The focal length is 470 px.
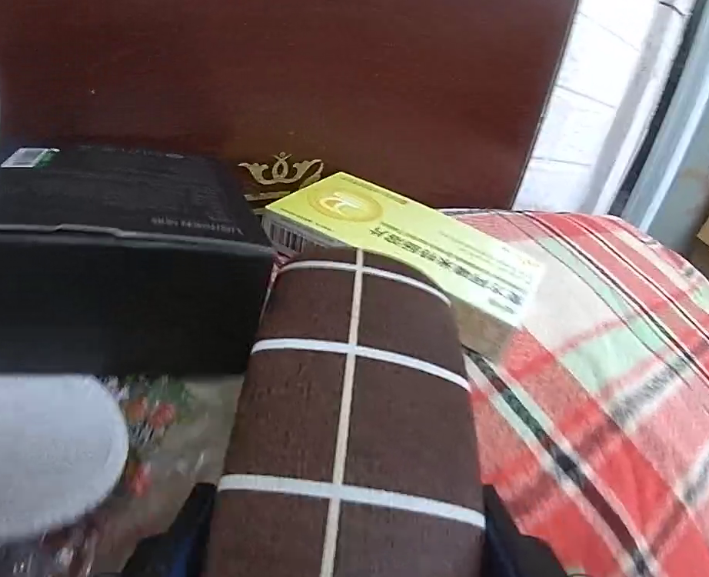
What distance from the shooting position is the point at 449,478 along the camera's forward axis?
9.4 centimetres

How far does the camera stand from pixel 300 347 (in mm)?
113

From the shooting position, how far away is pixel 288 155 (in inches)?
9.13

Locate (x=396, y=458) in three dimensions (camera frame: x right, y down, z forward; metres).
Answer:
(0.009, 0.035, 0.092)

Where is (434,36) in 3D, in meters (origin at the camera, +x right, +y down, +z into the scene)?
(0.043, -0.140, 0.230)

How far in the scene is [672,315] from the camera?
0.264 meters

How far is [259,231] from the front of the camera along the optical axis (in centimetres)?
13.2

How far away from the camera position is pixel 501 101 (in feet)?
0.922

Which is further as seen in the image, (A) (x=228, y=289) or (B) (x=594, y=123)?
(B) (x=594, y=123)

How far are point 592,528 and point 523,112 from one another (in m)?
0.264

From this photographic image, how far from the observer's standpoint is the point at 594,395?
0.584 feet

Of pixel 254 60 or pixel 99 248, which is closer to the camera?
pixel 99 248

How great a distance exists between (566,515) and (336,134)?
204 millimetres

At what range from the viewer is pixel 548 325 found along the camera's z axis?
0.208 metres

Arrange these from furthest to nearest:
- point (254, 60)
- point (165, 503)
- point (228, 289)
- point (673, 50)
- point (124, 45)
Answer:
point (673, 50)
point (254, 60)
point (124, 45)
point (228, 289)
point (165, 503)

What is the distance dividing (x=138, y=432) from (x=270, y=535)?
2.11 inches

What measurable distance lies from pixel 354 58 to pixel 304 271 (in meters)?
0.137

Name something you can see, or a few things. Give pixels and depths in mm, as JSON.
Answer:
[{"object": "brown case", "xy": [345, 485], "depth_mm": 85}]
